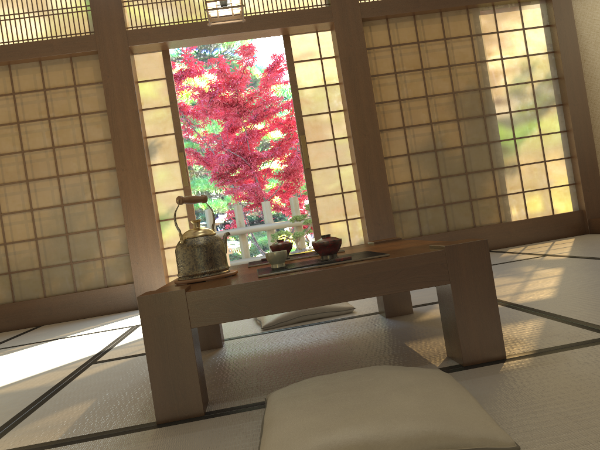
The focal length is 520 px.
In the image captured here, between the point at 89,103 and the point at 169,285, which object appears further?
the point at 89,103

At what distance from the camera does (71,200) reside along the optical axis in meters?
4.44

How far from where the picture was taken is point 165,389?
141cm

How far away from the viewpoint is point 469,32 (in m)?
4.80

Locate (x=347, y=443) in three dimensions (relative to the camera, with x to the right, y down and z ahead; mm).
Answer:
(86, 401, 951)

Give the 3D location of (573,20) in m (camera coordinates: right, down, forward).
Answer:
(2.52, -1.89, 4.79)

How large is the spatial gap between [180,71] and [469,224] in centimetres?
500

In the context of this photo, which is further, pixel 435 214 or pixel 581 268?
pixel 435 214

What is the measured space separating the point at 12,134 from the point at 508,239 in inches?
175

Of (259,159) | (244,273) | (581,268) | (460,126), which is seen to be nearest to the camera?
(244,273)

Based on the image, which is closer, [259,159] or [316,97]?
[316,97]

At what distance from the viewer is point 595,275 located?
8.56ft

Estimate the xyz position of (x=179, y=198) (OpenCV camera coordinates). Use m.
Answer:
(-0.41, -0.09, 1.75)

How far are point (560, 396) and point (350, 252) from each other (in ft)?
3.28

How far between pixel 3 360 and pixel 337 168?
303 centimetres

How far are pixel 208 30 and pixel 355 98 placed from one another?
1403 millimetres

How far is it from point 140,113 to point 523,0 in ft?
11.9

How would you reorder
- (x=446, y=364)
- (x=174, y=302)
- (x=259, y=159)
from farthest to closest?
(x=259, y=159) → (x=446, y=364) → (x=174, y=302)

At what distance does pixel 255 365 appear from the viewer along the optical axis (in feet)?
6.16

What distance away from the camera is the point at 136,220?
4.40m

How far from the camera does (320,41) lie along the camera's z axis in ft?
15.7

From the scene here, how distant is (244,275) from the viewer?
66.9 inches

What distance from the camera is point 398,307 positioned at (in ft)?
7.74
